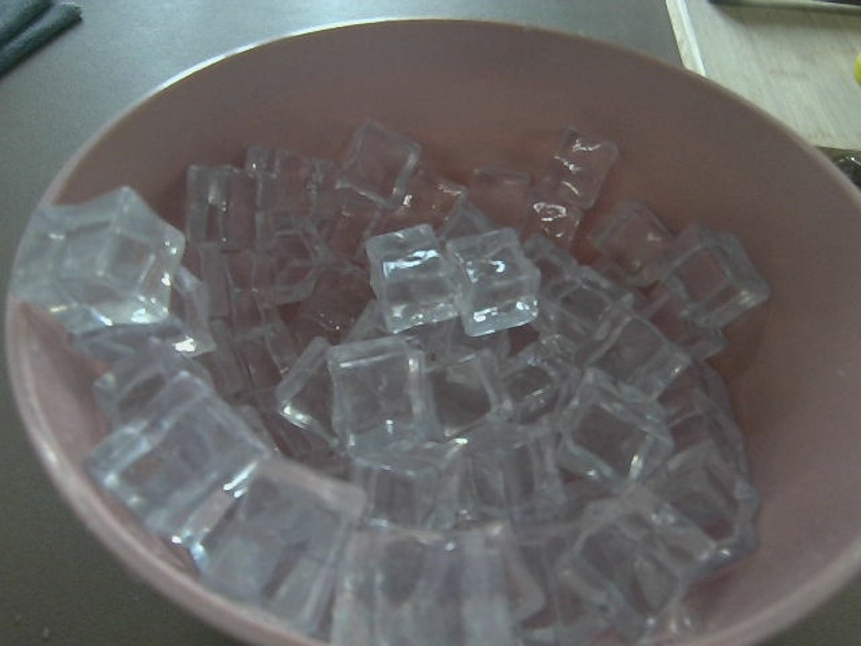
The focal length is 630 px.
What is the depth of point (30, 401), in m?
0.114
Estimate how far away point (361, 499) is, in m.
0.112
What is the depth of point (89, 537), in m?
0.195
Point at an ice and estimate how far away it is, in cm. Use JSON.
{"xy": [82, 279], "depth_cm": 13.5}
